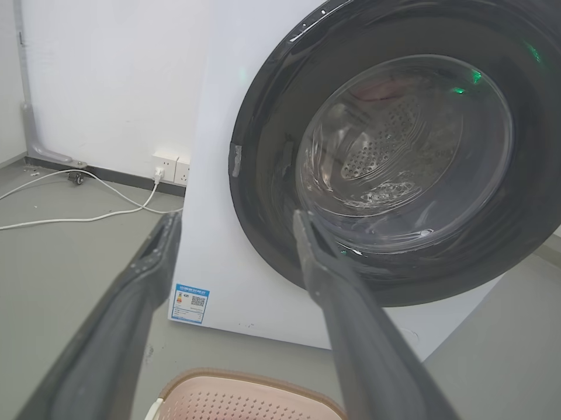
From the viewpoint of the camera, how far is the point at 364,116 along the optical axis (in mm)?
446

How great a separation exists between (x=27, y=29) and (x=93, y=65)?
231 mm

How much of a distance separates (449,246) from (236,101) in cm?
41.6

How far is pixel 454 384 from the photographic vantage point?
0.766 m

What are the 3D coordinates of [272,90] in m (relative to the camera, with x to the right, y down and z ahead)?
(-0.011, -0.152, 0.361)

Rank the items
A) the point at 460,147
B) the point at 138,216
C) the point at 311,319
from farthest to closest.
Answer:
the point at 138,216 > the point at 311,319 > the point at 460,147

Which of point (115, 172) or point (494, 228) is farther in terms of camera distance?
point (115, 172)

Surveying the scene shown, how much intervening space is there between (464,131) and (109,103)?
106.4 centimetres

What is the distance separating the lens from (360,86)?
1.338 feet

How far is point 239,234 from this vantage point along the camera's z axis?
50.8cm

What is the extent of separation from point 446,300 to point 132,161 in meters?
1.113

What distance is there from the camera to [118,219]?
3.080 feet

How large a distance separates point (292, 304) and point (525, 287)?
3.797ft

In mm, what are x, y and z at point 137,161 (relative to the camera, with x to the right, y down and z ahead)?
(-577, -195, 1098)

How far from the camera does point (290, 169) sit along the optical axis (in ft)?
1.426

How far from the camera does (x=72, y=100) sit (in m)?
0.942

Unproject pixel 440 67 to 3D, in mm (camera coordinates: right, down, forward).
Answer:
(207, -185, 389)

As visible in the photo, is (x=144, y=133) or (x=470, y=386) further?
(x=144, y=133)

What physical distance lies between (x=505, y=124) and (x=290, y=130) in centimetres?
29.7

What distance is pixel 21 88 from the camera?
879 millimetres

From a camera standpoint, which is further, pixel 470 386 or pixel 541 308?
pixel 541 308

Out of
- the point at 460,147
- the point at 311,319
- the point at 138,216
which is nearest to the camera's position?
the point at 460,147

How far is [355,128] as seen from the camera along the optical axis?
45.6 cm
